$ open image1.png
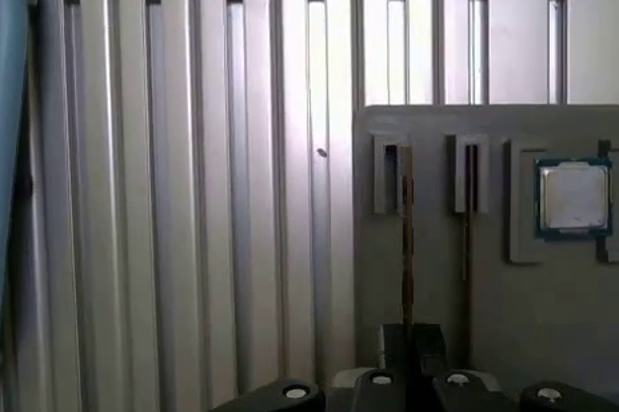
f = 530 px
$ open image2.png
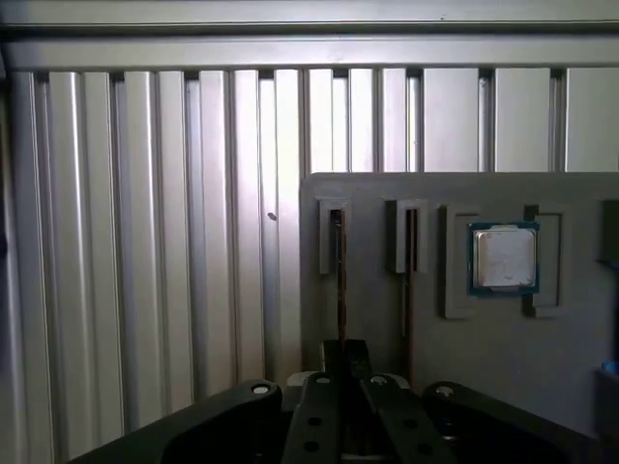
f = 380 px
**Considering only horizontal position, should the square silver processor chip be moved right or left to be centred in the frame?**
Left.

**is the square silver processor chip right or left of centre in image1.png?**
Right.

